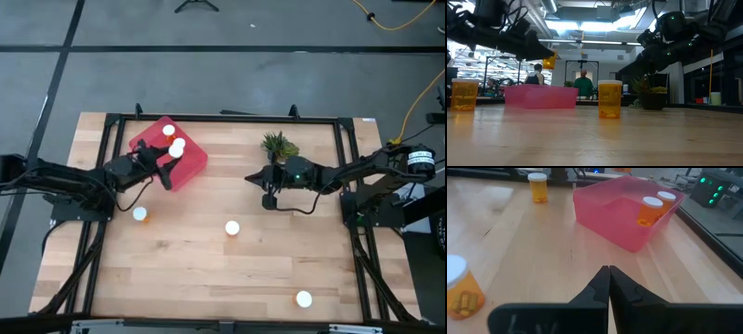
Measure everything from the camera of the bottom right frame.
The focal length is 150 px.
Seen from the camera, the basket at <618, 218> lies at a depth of 0.27 meters.
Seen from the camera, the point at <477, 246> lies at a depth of 0.26 meters.
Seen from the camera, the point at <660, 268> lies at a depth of 0.28 meters.
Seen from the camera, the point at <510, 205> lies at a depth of 0.39 meters.
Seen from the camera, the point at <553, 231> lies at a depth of 0.32 meters.
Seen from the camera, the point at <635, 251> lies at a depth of 0.30 meters.
